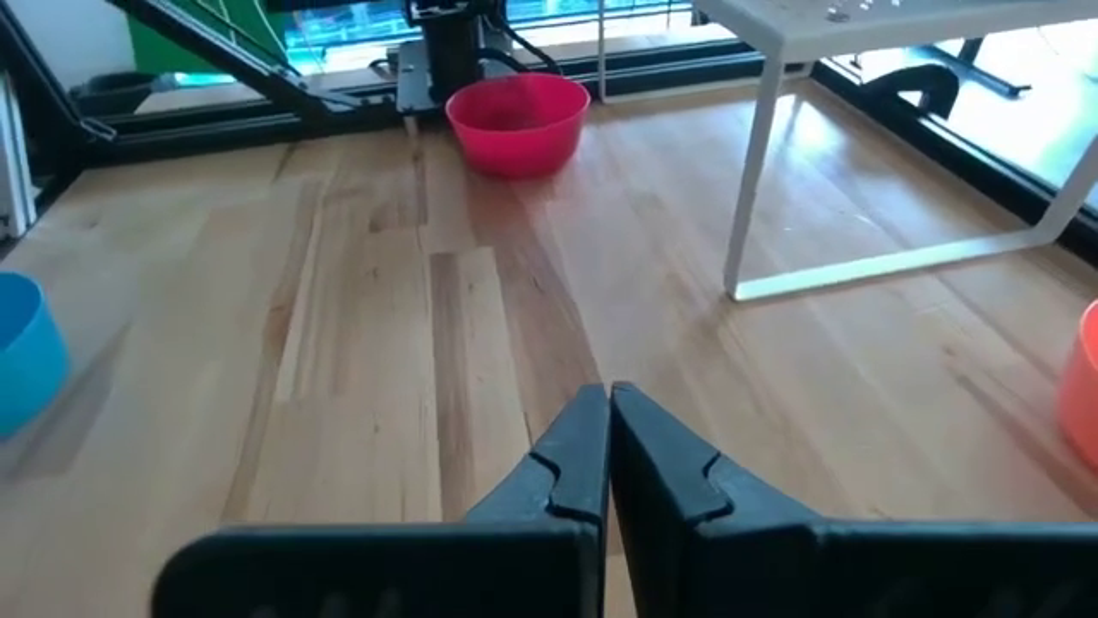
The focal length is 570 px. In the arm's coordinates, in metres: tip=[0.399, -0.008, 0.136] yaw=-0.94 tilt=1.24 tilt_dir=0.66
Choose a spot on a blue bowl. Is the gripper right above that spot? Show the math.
Blue bowl: at (31, 345)
Going straight down, the gripper lands: below the image
Gap right in the image ≈ -0.294 m
Gap up in the image ≈ 0.142 m
Image right, in the arm's axes = (cos(yaw), sin(yaw)) = (cos(-0.94), sin(-0.94)) = (0.590, -0.808)
Image up, in the arm's axes = (-sin(yaw), cos(yaw)) = (0.808, 0.590)
Move = gap right × image right + gap up × image up = -0.294 × (0.590, -0.808) + 0.142 × (0.808, 0.590) = (-0.059, 0.321) m
Target = tip + move = (0.399, -0.008) + (-0.059, 0.321) = (0.340, 0.313) m
Length of the move = √((-0.059)² + 0.321²) = 0.326 m
Lined up (within 0.02 m)? 0.326 ≥ 0.02, so no
